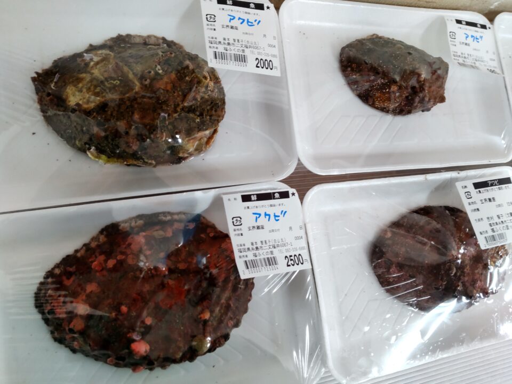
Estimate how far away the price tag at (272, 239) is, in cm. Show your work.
Opposite edges: (260, 191), (273, 274)
Real size ≈ 6.0 cm
Size in pixels = sqrt((273 - 260)^2 + (274 - 191)^2) = 84 px
Focal length ≈ 350 px
Depth = focal length * real size / size in pixels = 350 * 6.0 / 84 = 25.0 cm
